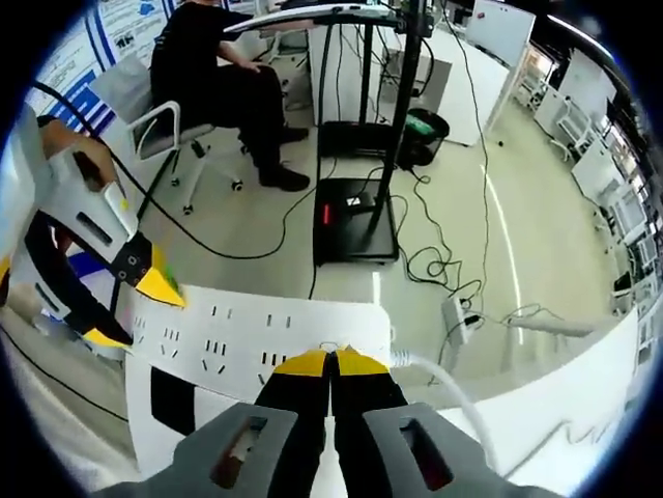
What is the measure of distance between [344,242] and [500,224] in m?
0.989

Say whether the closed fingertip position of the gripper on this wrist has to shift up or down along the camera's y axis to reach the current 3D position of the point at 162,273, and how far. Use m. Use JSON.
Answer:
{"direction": "up", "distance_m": 0.043}

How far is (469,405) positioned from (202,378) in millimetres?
189

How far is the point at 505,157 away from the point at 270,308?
82.11 inches

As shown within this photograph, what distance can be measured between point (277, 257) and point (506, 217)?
139.1 cm

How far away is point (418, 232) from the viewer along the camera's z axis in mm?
1012

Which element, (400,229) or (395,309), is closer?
(395,309)

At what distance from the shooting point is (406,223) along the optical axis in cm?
103.5

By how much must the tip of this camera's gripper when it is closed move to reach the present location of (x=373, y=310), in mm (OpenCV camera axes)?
(15, -18, 4)

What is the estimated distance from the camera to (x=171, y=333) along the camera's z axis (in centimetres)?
12.2

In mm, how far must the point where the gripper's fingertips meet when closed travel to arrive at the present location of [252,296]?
69

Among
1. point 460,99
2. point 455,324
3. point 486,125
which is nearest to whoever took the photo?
point 455,324

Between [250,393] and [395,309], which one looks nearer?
[250,393]

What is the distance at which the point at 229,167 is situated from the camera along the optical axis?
1251mm

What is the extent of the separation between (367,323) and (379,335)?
1.1 cm

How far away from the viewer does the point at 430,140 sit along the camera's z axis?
1.005 metres

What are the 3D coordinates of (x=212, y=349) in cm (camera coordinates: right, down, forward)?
(-7.8, 6.4, 11.9)

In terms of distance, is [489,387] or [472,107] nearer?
[489,387]

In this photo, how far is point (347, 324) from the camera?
0.129m

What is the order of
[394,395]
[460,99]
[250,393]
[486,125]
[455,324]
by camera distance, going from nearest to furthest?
[394,395] < [250,393] < [455,324] < [460,99] < [486,125]

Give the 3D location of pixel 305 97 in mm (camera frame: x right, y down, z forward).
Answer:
(-224, -1347, 1548)

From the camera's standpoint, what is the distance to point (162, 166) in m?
1.331

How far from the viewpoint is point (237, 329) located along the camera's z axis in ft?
0.414

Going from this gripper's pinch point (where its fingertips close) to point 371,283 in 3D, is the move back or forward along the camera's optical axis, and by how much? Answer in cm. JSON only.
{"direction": "forward", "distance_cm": 79.5}

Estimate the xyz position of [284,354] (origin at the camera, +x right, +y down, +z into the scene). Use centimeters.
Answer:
(-2.8, 6.2, 12.0)

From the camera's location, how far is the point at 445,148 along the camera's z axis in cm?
127.7

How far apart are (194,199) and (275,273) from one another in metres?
0.777
